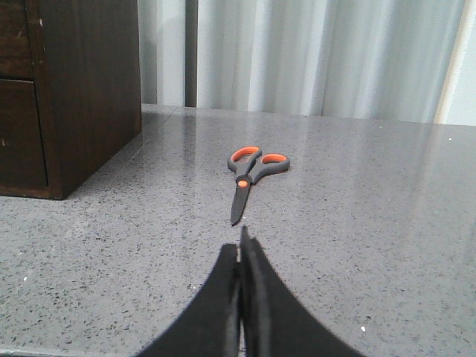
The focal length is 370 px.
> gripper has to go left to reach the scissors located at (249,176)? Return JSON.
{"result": false}
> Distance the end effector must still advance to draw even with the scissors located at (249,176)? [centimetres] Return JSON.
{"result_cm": 29.8}
